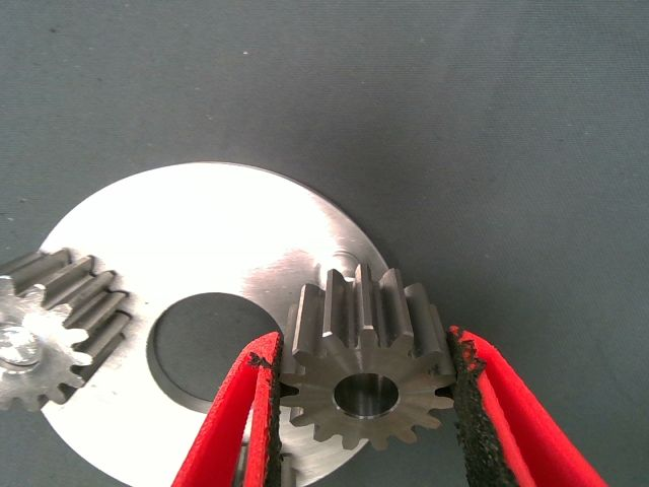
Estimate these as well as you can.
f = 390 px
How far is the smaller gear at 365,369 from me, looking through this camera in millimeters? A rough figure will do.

84 millimetres

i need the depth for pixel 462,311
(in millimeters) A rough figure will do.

155 millimetres

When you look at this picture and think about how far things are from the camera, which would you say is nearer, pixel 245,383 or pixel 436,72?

pixel 245,383

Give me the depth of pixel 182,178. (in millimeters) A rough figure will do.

127 millimetres

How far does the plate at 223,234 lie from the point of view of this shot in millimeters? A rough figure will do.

131 millimetres

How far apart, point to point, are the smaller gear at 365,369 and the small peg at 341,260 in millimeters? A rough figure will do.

53 millimetres

